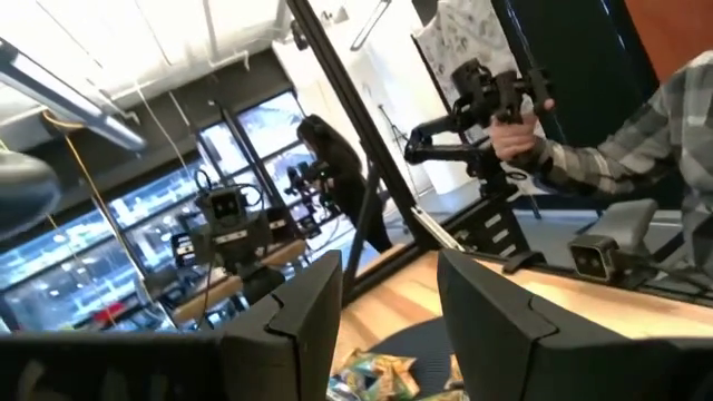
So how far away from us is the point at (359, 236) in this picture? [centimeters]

80.4 cm

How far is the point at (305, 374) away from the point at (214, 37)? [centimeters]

407.3 cm

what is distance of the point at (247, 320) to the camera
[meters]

0.064 m

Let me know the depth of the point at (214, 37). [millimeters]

3507 mm

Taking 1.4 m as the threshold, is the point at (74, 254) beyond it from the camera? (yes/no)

yes

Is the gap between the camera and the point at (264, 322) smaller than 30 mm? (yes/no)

no

